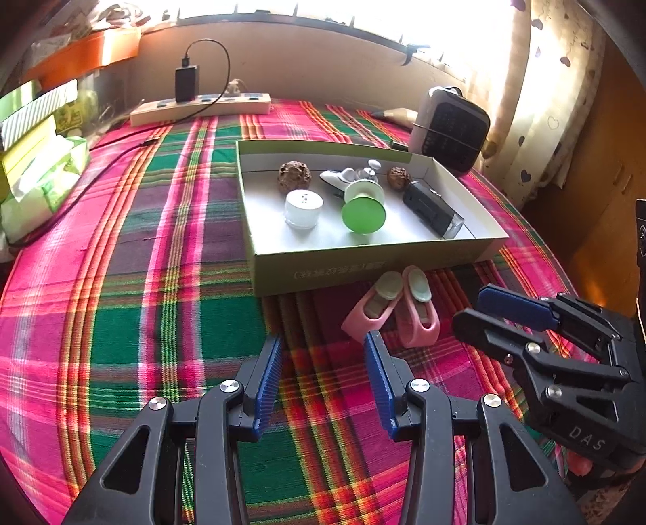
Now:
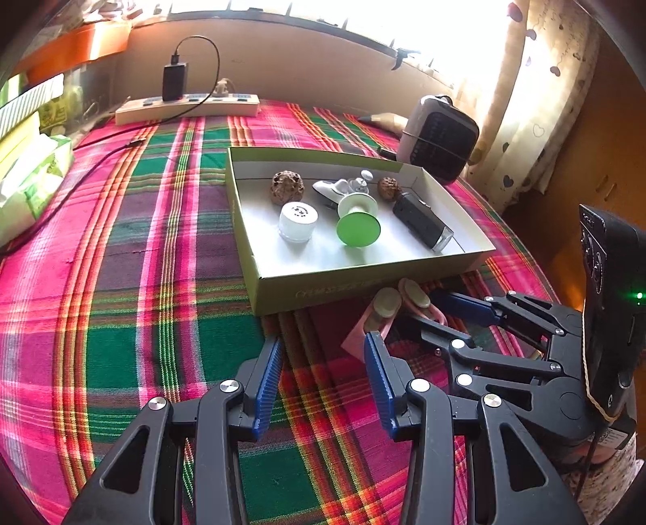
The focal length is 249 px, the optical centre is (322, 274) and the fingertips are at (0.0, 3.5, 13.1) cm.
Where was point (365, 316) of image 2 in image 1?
[365, 298]
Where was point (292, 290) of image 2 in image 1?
[290, 270]
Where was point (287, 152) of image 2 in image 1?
[294, 143]
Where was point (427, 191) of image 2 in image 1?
[438, 180]
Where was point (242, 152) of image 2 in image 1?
[250, 145]
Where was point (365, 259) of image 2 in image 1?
[371, 243]
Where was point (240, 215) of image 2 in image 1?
[243, 200]
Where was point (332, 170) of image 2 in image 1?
[341, 161]
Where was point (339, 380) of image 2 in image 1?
[337, 364]
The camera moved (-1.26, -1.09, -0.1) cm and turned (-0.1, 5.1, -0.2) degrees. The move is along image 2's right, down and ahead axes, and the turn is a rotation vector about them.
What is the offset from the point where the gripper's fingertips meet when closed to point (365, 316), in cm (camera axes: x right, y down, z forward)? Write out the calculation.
Match in image 1: (365, 298)
Lens distortion: small
Corrected for the turn = (365, 298) rotated by (0.1, -5.1, 0.2) degrees = (342, 297)
Disparity in x = 342 - 365 = -23 px
Pixels from centre = 342 - 322 = 20 px
Depth = (focal length * move right - pixels from centre * move ahead) / disparity = (249 * (-1.26) - 20 * (-0.1)) / (-23) = (-313.74 - (-2)) / (-23) = -311.74 / (-23) = 13.6 cm
Right of the camera = (x - centre x) * depth / focal length = (365 - 322) * 13.6 / 249 = 2.3 cm
Down from the camera = (y - centre y) * depth / focal length = (316 - 274) * 13.6 / 249 = 2.3 cm
From the fingertips = (right, down, depth) - fingertips = (2.3, 2.3, 13.6) - (0.0, 3.5, 13.1) = (2.3, -1.2, 0.5) cm
Is that point where the fingertips would close? maybe
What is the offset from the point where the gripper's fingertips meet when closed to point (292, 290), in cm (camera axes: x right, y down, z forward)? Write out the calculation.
Match in image 1: (290, 270)
Lens distortion: small
Corrected for the turn = (290, 270) rotated by (0.1, -5.1, 0.2) degrees = (267, 269)
Disparity in x = 267 - 292 = -25 px
Pixels from centre = 267 - 322 = -55 px
Depth = (focal length * move right - pixels from centre * move ahead) / disparity = (249 * (-1.26) - (-55) * (-0.1)) / (-25) = (-313.74 - 5.5) / (-25) = -319.24 / (-25) = 12.8 cm
Right of the camera = (x - centre x) * depth / focal length = (292 - 322) * 12.8 / 249 = -1.5 cm
Down from the camera = (y - centre y) * depth / focal length = (290 - 274) * 12.8 / 249 = 0.8 cm
From the fingertips = (right, down, depth) - fingertips = (-1.5, 0.8, 12.8) - (0.0, 3.5, 13.1) = (-1.5, -2.7, -0.3) cm
Is that point where the fingertips would close? no
